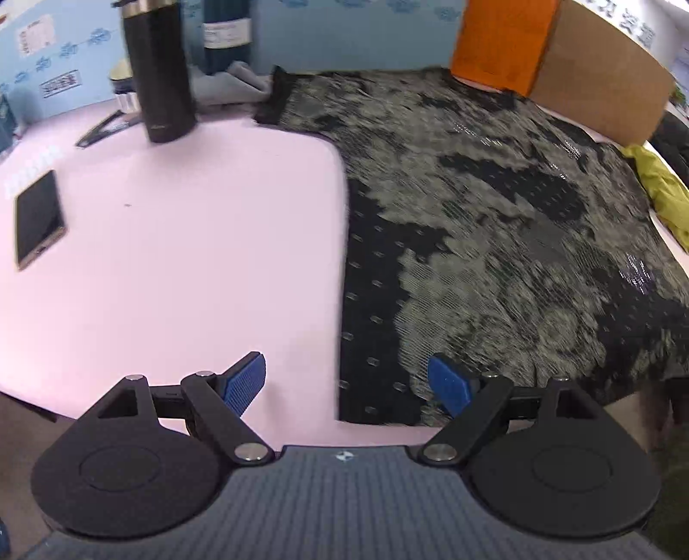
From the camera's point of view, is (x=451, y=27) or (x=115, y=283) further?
(x=451, y=27)

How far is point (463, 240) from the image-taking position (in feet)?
0.83

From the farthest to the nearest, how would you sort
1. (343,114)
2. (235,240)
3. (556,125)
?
(556,125), (343,114), (235,240)

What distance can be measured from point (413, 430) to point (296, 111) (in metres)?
0.35

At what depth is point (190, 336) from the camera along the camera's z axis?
0.601ft

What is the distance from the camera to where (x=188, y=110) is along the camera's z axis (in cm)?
29.1

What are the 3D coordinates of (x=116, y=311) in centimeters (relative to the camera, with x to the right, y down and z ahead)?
(-16.1, 1.9, 18.4)

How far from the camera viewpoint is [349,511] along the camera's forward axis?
4.5 cm

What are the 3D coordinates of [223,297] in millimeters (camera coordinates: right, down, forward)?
(-80, 8, 202)

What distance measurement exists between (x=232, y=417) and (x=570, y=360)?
0.776 ft

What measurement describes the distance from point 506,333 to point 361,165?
19.9cm

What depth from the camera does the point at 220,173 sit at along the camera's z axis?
0.27 meters

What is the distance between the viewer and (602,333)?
0.703 ft

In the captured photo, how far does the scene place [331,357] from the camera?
0.611 ft

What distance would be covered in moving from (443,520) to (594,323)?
268mm

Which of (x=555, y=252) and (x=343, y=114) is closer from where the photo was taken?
(x=555, y=252)

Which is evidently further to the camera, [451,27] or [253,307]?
[451,27]

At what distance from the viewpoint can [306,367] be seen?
181mm

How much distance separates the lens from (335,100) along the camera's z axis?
0.38 metres

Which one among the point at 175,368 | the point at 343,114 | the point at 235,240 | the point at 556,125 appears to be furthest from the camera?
the point at 556,125

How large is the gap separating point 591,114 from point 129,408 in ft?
2.85

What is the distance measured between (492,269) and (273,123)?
27.6 centimetres

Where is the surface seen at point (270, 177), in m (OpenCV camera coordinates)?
(-0.068, -0.096, 0.275)
